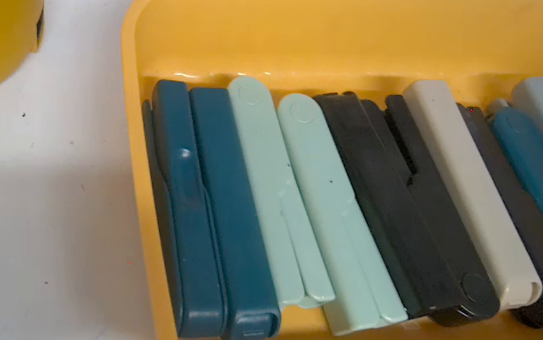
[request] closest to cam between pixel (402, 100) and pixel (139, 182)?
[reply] Pixel (139, 182)
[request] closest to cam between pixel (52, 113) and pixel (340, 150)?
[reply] Pixel (52, 113)
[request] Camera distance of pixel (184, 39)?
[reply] 28.6 cm
